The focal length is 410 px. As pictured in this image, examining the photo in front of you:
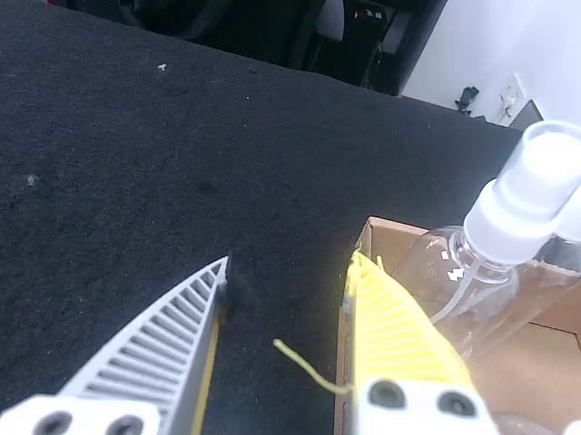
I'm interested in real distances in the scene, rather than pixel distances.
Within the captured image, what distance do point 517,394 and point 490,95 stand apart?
3.891 ft

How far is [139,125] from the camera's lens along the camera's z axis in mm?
300

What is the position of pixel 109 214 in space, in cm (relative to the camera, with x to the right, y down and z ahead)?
(-10.1, 0.2, 24.4)

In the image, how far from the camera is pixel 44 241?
22.4 cm

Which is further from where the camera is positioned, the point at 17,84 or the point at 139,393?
the point at 17,84

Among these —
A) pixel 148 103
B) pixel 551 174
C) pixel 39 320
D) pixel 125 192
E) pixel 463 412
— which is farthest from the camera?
pixel 148 103

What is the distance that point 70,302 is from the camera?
0.676ft

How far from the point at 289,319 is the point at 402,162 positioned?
0.589 ft

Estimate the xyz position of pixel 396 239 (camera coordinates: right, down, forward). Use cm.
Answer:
(6.2, 1.6, 21.8)

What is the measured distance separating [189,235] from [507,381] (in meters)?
0.196

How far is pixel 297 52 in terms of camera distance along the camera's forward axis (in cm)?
65.4

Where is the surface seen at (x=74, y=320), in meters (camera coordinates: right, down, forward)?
(-0.099, 0.053, 0.201)

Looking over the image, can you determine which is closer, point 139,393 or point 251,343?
point 139,393

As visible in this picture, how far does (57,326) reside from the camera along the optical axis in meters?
0.197

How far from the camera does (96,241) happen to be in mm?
231

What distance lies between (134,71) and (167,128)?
3.00 inches

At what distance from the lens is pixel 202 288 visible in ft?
0.373

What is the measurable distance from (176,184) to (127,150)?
0.044 m

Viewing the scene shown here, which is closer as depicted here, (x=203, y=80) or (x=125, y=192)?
(x=125, y=192)

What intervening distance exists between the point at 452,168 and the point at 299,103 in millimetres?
142

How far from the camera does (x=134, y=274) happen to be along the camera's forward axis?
0.223 m

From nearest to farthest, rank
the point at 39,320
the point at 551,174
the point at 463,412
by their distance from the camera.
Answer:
the point at 463,412 < the point at 551,174 < the point at 39,320

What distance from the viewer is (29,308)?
20.0 centimetres
